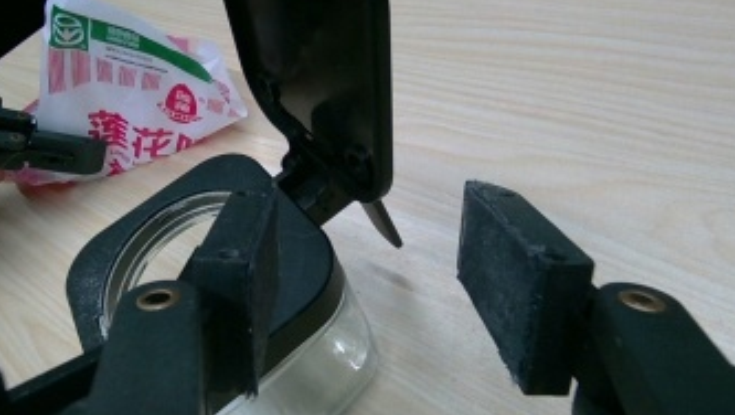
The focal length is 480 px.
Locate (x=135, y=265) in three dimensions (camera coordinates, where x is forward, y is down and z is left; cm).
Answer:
(15.5, 2.0, 7.7)

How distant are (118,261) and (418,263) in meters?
0.12

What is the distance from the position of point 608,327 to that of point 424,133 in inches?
8.17

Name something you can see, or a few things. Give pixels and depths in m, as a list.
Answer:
- lid (305,32): 0.110 m
- bag (137,89): 0.272 m

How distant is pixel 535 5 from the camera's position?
12.48 inches

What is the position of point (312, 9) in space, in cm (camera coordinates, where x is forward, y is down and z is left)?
(10.2, -4.3, 1.2)

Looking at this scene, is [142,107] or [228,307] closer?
[228,307]

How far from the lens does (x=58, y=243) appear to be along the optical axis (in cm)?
27.3

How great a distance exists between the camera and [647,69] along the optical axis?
26.4cm

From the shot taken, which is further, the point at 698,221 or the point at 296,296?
the point at 698,221

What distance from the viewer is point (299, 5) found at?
0.347 ft

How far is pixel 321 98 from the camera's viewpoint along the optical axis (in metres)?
0.12

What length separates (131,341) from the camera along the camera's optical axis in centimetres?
5.9

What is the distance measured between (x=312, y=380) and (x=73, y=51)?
216mm

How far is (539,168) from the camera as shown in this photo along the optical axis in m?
0.24

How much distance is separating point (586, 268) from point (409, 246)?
6.09 inches

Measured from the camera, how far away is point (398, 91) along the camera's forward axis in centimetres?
29.2
